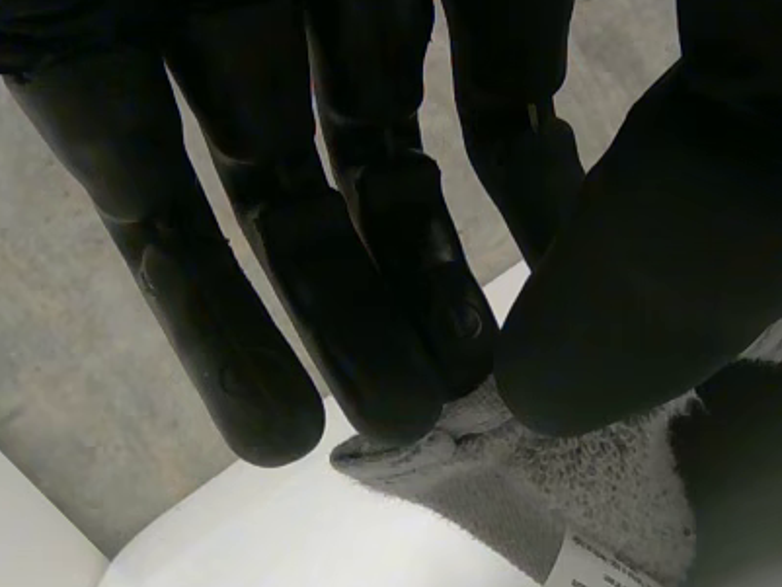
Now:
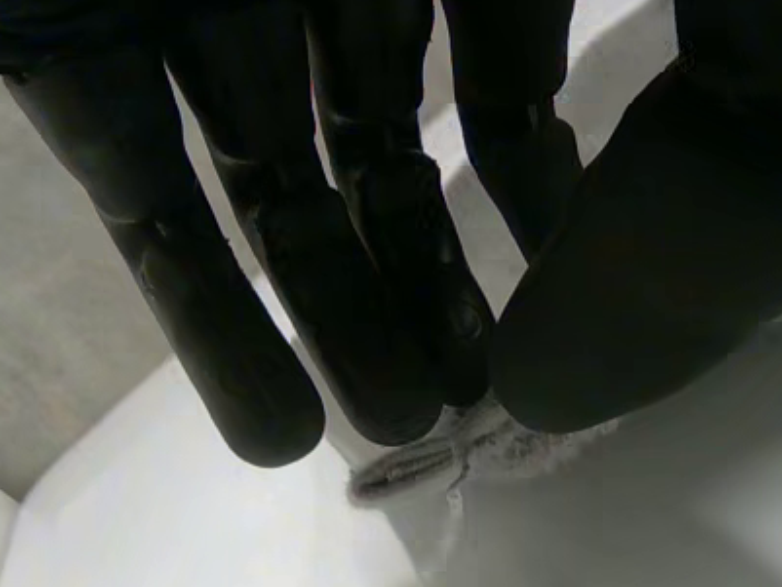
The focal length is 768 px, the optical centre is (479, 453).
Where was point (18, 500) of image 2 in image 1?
[109, 556]
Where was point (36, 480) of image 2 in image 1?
[131, 538]
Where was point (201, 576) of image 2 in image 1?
out of view
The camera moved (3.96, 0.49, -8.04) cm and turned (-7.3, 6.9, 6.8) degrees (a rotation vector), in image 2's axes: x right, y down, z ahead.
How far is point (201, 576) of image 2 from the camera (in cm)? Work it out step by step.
Match in image 1: out of view, so can't triangulate
Estimated depth ≈ 36.6 cm
